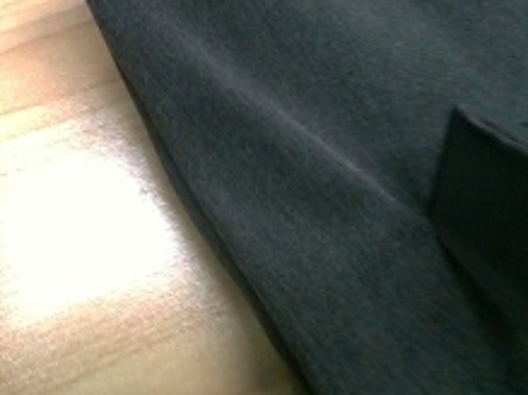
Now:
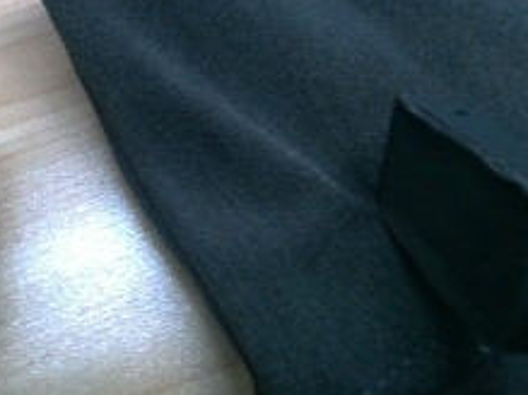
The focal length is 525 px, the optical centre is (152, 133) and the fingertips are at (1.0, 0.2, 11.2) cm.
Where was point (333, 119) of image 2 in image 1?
[385, 126]
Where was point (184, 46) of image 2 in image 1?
[233, 47]
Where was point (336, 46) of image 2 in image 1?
[390, 47]
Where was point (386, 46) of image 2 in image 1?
[443, 47]
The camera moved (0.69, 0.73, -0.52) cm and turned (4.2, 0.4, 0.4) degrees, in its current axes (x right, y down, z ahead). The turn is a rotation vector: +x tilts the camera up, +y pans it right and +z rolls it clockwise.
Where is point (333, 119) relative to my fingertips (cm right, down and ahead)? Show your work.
Match in image 1: (385, 126)
Lens distortion: small
Corrected for the turn = (385, 126) rotated by (-4.2, -0.4, -0.4) degrees = (381, 163)
Parallax in x = 381 - 333 = 48 px
Pixels from centre = 381 - 152 = 229 px
Depth = (focal length * move right - pixels from centre * move ahead) / parallax = (525 * 0.69 - 229 * (-0.52)) / 48 = (362.25 - (-119.08)) / 48 = 481.33 / 48 = 10.0 cm
Right of the camera = (x - centre x) * depth / focal length = (333 - 152) * 10.0 / 525 = 3.4 cm
Down from the camera = (y - centre y) * depth / focal length = (119 - 133) * 10.0 / 525 = -0.3 cm
Offset = (right, down, depth) - fingertips = (3.4, -0.3, 10.0) - (1.0, 0.2, 11.2) = (2.4, -0.5, -1.2) cm
Between the fingers? maybe
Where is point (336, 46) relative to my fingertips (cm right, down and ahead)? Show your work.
Match in image 1: (390, 47)
Lens distortion: small
Corrected for the turn = (390, 47) rotated by (-4.2, -0.4, -0.4) degrees = (383, 85)
Parallax in x = 383 - 336 = 47 px
Pixels from centre = 383 - 152 = 231 px
Depth = (focal length * move right - pixels from centre * move ahead) / parallax = (525 * 0.69 - 231 * (-0.52)) / 47 = (362.25 - (-120.12)) / 47 = 482.37 / 47 = 10.3 cm
Right of the camera = (x - centre x) * depth / focal length = (336 - 152) * 10.3 / 525 = 3.6 cm
Down from the camera = (y - centre y) * depth / focal length = (46 - 133) * 10.3 / 525 = -1.7 cm
Offset = (right, down, depth) - fingertips = (3.6, -1.7, 10.3) - (1.0, 0.2, 11.2) = (2.6, -1.9, -0.9) cm
Between the fingers? no
